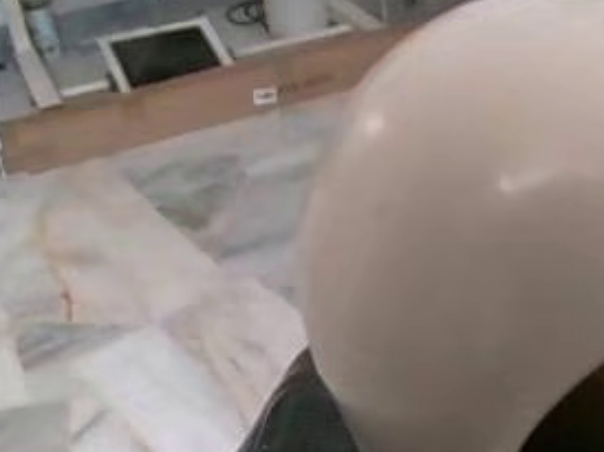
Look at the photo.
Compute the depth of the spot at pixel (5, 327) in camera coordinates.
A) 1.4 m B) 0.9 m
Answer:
A
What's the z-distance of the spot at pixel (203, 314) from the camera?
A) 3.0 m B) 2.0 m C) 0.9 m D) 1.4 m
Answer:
D
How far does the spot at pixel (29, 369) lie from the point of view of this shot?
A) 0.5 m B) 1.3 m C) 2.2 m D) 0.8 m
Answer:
B
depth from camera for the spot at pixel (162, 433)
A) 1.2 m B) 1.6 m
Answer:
A
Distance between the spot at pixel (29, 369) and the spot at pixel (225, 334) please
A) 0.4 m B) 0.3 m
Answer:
B
